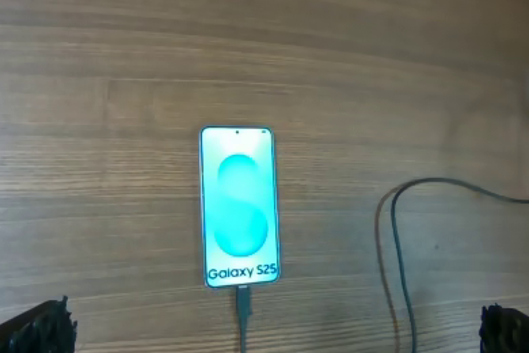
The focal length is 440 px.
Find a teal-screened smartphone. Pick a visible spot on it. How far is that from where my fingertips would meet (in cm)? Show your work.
Where the fingertips would meet: at (281, 327), depth ≈ 9.5 cm
Teal-screened smartphone: at (238, 148), depth ≈ 41.2 cm
Forward = object depth - fingertip depth = 41.2 - 9.5 = 31.7 cm
Right of the fingertips ≈ -4.4 cm
Down from the fingertips ≈ -5.6 cm
Distance = sqrt(forward^2 + right^2 + down^2) = sqrt(31.7^2 + (-4.4)^2 + (-5.6)^2) = 32.5 cm
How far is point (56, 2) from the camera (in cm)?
37.9
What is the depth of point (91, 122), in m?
0.378
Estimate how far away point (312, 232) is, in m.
0.439
